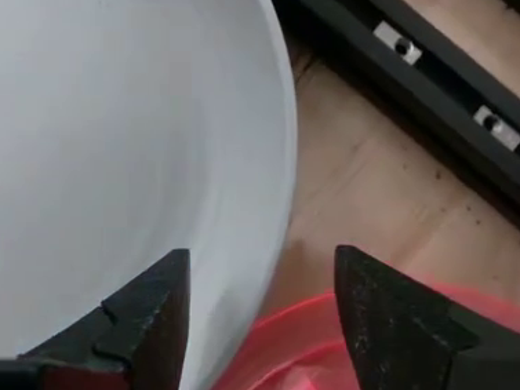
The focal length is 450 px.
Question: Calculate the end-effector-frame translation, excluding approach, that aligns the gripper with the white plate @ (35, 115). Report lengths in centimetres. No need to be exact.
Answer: Left by 7 cm / up by 3 cm.

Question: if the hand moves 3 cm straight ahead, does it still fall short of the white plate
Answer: Yes.

